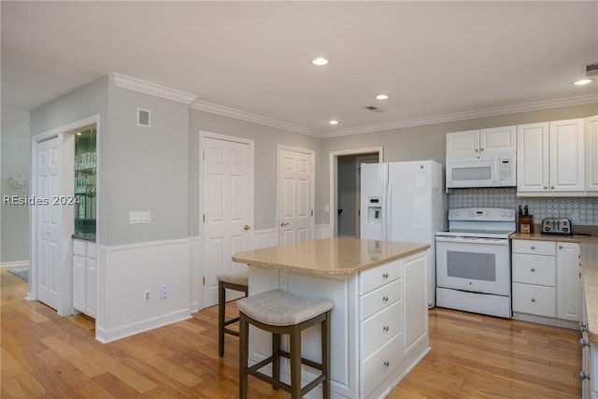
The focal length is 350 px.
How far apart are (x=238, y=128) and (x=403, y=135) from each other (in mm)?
2309

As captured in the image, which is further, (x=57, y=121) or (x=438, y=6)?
(x=57, y=121)

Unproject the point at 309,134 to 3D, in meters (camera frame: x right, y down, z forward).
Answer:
(0.17, -1.04, 5.61)

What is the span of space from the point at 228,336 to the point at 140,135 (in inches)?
81.6

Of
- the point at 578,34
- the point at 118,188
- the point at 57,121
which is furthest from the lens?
the point at 57,121

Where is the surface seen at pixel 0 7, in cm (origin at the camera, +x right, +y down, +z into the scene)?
(-172, -111, 203)

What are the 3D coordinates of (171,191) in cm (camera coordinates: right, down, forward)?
(-131, -9, 363)

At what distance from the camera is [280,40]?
2.42 meters

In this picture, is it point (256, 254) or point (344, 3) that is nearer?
point (344, 3)

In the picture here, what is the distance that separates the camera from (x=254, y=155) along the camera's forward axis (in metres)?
4.69

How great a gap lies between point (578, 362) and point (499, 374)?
2.41 ft

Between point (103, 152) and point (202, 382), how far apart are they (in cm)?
215

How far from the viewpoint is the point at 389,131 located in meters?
5.14

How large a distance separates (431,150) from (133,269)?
12.7 feet

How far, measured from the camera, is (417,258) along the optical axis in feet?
9.11

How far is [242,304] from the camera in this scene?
2057mm

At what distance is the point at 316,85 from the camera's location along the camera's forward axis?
339cm

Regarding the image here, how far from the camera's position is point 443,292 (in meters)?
4.09

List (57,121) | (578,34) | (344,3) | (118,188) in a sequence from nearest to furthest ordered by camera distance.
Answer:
1. (344,3)
2. (578,34)
3. (118,188)
4. (57,121)

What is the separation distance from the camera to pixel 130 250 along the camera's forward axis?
3.28 metres

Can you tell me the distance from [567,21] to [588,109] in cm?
216

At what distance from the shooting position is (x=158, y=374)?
8.35 ft
